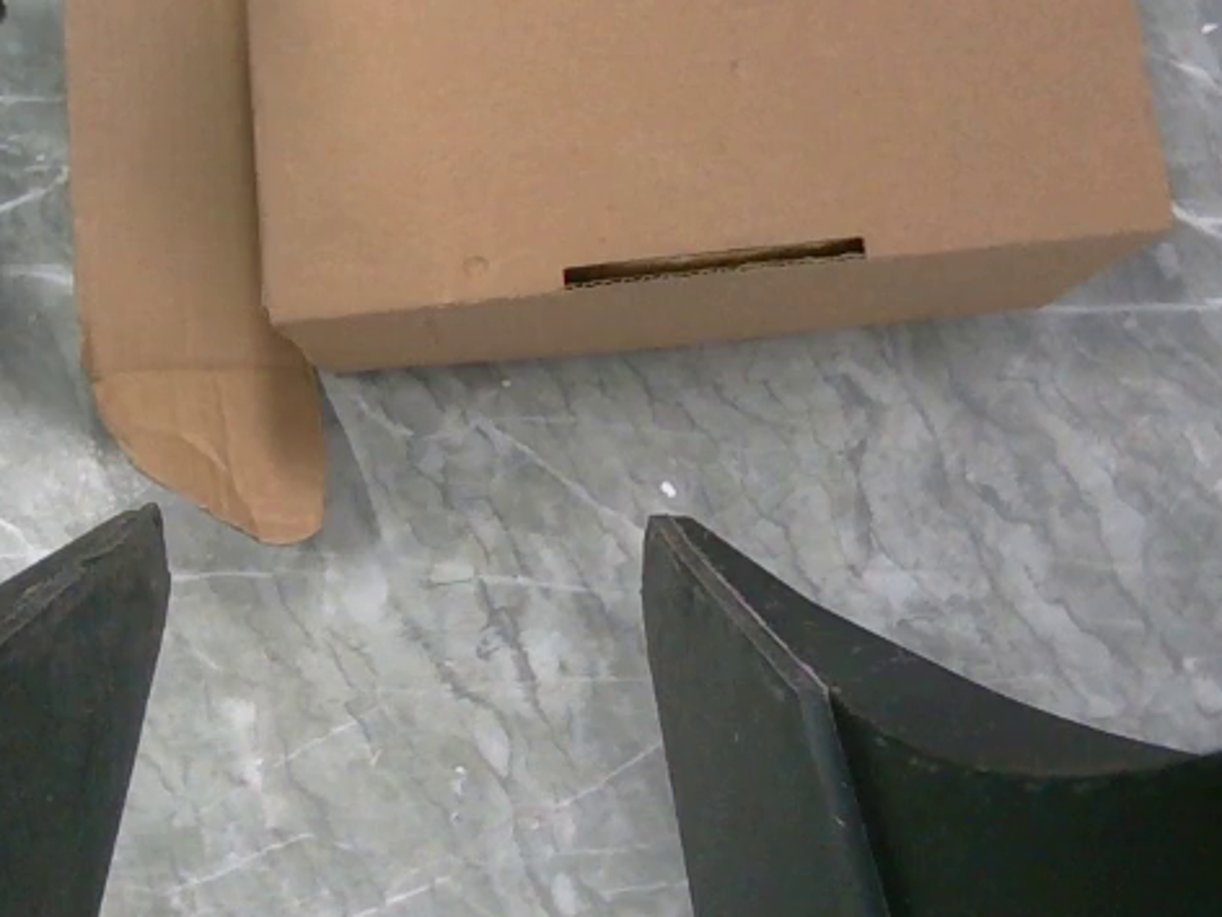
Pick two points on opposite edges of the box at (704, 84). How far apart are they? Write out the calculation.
Actual size ≈ 24.3 cm
Endpoints: (71, 84), (1145, 84)
Size in the image = 1145 - 71 = 1074 px
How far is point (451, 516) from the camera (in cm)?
28.5
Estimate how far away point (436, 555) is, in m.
0.284
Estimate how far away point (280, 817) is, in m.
0.279
